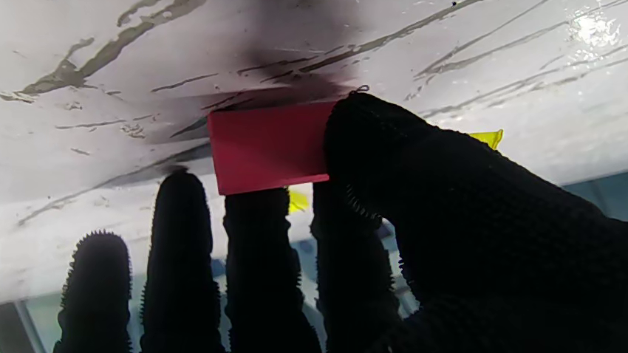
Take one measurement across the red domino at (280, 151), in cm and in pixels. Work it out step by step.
Physical size ≈ 2.1 cm
Opposite edges: (275, 106), (284, 187)
Size in the image = sqrt((284 - 275)^2 + (187 - 106)^2) = 81 px
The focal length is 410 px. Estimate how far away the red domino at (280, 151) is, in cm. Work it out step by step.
Depth = focal length * physical size / size in the image = 410 * 2.1 / 81 = 10.6 cm
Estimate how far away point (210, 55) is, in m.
0.077
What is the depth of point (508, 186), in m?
0.065
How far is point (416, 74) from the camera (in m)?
0.108
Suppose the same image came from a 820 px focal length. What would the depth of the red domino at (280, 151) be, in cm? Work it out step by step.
Depth = focal length * physical size / size in the image = 820 * 2.1 / 81 = 21.3 cm
